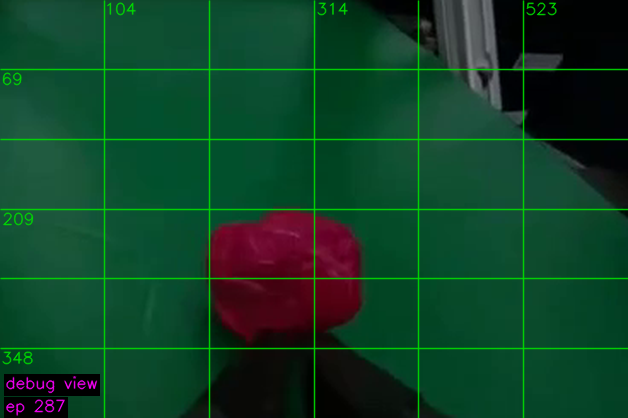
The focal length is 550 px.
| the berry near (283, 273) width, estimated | 1.2 inches. |
